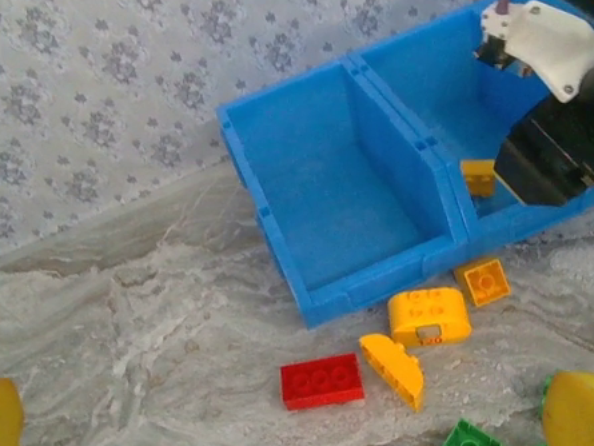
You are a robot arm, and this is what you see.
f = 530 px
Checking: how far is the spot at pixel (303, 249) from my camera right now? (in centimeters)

54.0 centimeters.

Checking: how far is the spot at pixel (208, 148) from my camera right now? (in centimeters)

67.4 centimeters.

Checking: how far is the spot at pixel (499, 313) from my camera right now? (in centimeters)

45.3 centimeters.

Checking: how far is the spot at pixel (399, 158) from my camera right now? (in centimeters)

49.0 centimeters.

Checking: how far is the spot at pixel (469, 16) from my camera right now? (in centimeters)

55.9 centimeters.

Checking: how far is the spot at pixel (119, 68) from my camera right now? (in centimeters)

56.4 centimeters.

